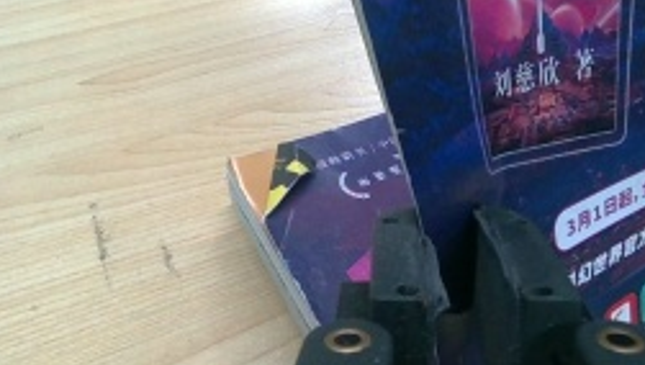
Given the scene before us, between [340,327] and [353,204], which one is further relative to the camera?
[353,204]

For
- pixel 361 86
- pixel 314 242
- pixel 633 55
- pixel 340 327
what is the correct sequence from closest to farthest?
pixel 340 327, pixel 633 55, pixel 314 242, pixel 361 86

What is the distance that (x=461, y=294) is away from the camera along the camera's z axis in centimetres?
10.3

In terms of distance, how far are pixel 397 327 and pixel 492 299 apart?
0.02 meters

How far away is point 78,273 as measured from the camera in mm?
207

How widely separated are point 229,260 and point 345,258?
0.06m

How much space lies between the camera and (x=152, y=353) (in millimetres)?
184

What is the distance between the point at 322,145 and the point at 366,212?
3.5 cm

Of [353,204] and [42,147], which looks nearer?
[353,204]

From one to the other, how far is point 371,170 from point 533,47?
112 millimetres

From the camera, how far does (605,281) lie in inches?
5.08

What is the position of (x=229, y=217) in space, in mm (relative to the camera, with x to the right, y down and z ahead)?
(-35, 14, 223)

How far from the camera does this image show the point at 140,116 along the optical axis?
0.870 feet

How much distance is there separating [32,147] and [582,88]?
0.23 m

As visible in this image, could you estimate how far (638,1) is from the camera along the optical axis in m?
0.09

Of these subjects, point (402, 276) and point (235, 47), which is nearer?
point (402, 276)

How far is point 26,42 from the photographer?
0.31m

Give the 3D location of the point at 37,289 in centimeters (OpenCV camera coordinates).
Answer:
(-9.8, 3.7, 20.3)

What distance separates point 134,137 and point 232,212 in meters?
0.06

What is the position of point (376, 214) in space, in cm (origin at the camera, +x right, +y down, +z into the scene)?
(1.8, 1.1, 18.5)

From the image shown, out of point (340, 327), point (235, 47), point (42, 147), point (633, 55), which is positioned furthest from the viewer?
point (235, 47)

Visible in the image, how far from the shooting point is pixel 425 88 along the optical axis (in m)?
0.09

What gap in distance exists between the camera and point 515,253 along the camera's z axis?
8.2 centimetres
